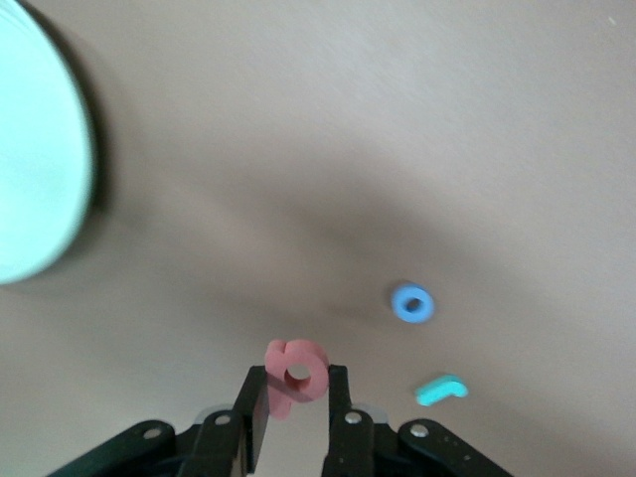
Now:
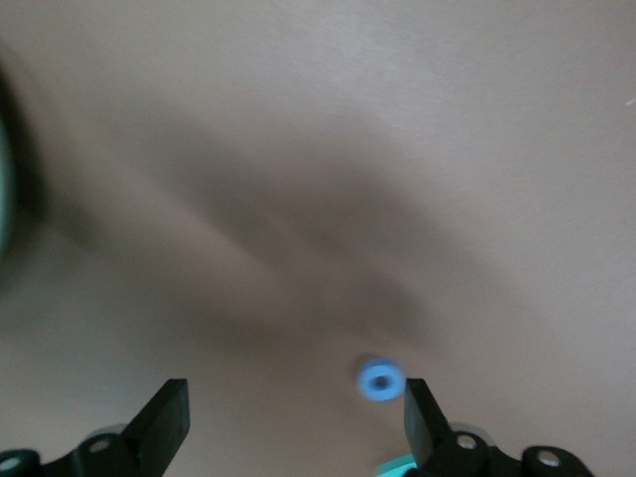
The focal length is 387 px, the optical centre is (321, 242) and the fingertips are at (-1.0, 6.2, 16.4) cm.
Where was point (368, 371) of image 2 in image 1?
[401, 294]
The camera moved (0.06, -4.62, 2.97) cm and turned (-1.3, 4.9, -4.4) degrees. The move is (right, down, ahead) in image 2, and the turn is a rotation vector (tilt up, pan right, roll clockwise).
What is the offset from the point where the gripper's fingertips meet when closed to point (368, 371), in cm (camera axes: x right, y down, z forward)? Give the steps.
In image 1: (401, 294)
Lens distortion: small
Without the rotation = (401, 294) rotated by (1.3, -4.9, 4.4) degrees = (363, 289)
Parallax in y = 289 - 371 = -82 px
Pixels from centre = 289 - 242 = 47 px
Depth = (focal length * move down - pixels from centre * move ahead) / parallax = (387 * (-4.62) - 47 * 2.97) / (-82) = (-1787.94 - 139.59) / (-82) = -1927.53 / (-82) = 23.5 cm
Right of the camera = (x - centre x) * depth / focal length = (368 - 321) * 23.5 / 387 = 2.9 cm
Down from the camera = (y - centre y) * depth / focal length = (371 - 242) * 23.5 / 387 = 7.8 cm
From the fingertips = (right, down, depth) - fingertips = (2.9, 7.8, 23.5) - (-1.0, 6.2, 16.4) = (3.9, 1.6, 7.1) cm
Would closing now pinch that exact spot? no
